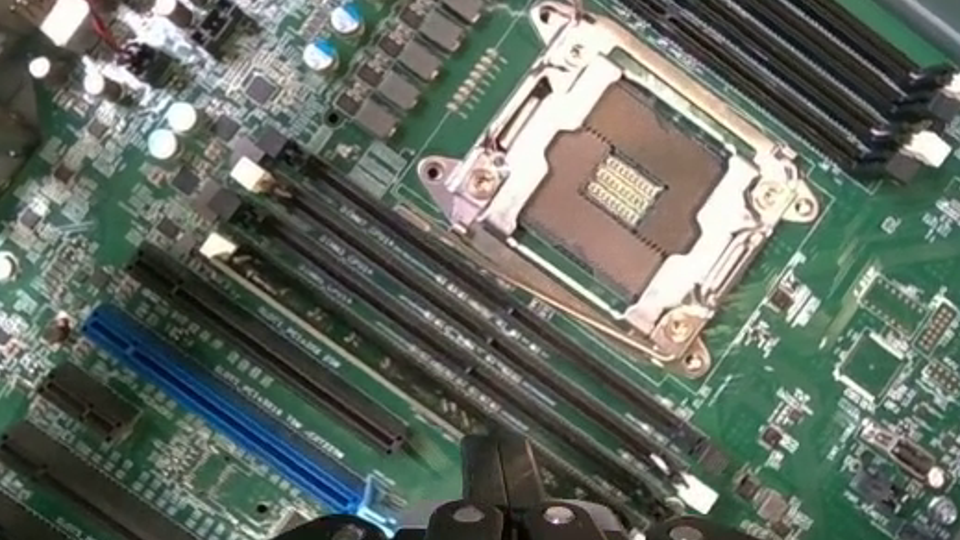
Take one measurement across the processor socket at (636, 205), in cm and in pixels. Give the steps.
Actual span ≈ 8.4 cm
Edges: (501, 109), (737, 278)
Apparent span = √((737 − 501)² + (278 − 109)²) = 290 px
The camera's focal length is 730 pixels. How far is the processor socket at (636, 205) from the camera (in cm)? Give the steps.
Depth = focal length × actual span / apparent span = 730 × 8.4 / 290 = 21.1 cm
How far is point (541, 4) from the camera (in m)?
0.211
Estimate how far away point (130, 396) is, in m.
0.206
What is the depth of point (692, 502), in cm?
19.6
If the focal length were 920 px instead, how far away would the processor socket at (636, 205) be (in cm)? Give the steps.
Depth = focal length × actual span / apparent span = 920 × 8.4 / 290 = 26.6 cm
